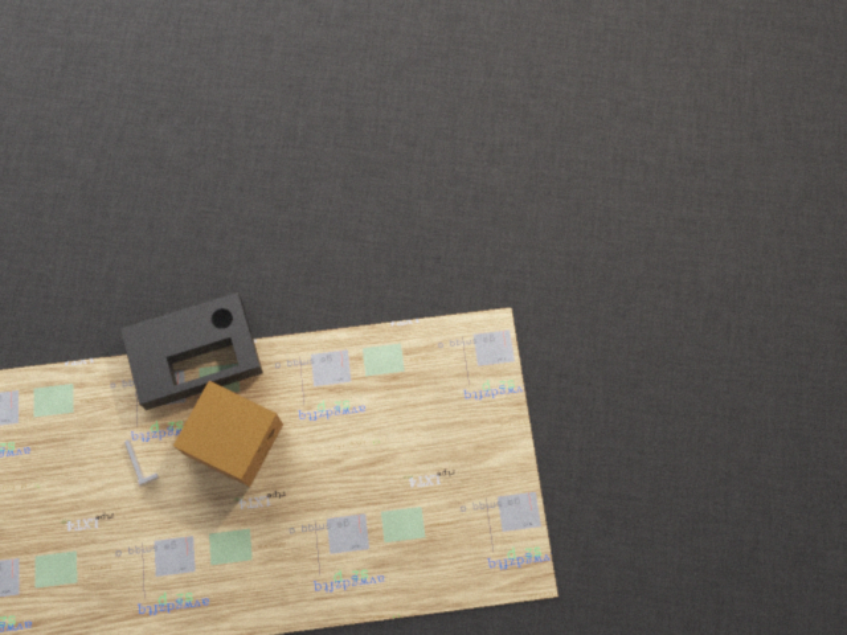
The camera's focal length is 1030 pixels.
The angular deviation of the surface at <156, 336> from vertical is 90 deg.
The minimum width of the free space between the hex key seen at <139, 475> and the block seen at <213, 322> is 3.2 cm.
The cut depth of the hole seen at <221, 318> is 2.0 cm.
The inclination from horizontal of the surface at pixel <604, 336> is 0 deg.
